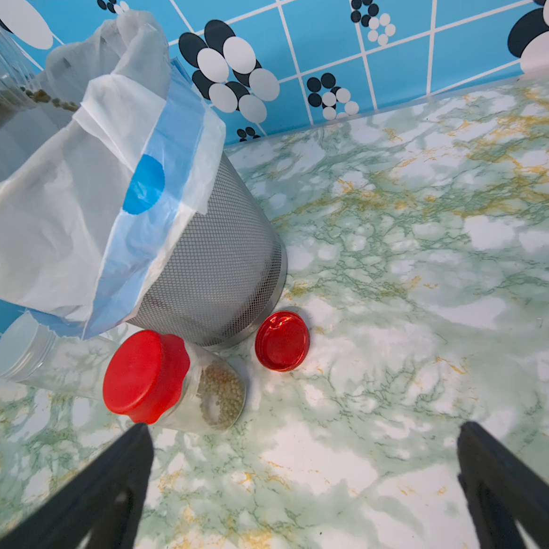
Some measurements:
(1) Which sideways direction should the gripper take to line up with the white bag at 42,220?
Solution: left
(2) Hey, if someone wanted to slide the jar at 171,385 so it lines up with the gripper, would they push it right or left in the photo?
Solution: right
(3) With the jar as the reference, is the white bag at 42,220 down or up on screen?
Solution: up
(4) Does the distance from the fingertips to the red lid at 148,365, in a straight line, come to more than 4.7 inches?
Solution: Yes.
